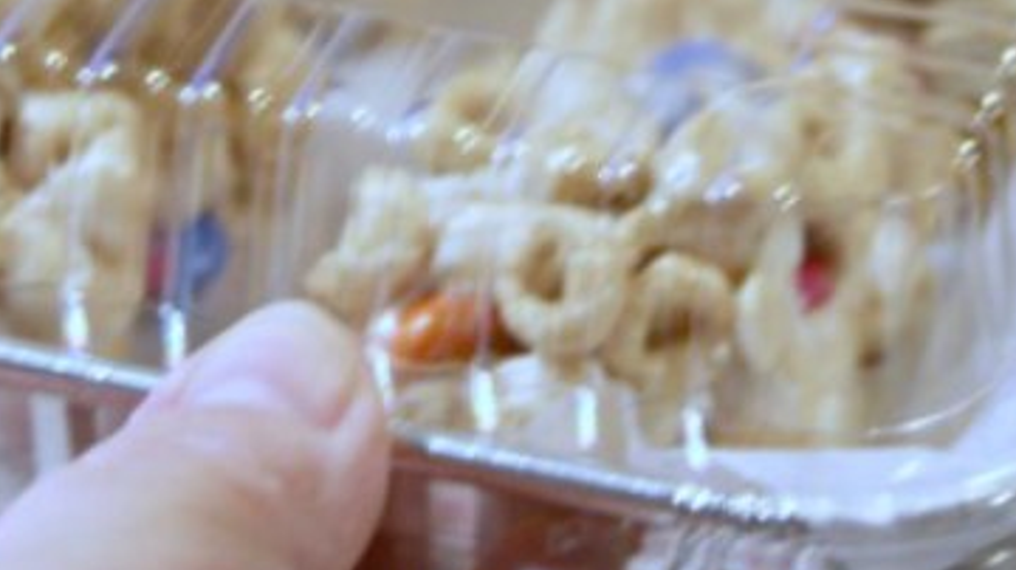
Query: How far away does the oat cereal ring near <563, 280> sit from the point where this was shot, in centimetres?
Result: That's 35.1 centimetres.
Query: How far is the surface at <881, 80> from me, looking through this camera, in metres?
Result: The surface at <881, 80> sits about 0.372 metres away.
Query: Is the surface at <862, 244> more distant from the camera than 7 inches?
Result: yes
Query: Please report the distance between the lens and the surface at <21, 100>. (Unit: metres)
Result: About 0.364 metres from the camera.
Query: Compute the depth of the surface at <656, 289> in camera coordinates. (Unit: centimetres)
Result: The surface at <656, 289> sits about 34.9 centimetres away.
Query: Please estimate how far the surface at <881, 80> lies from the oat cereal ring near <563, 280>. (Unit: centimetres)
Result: My estimate is 3.8 centimetres.
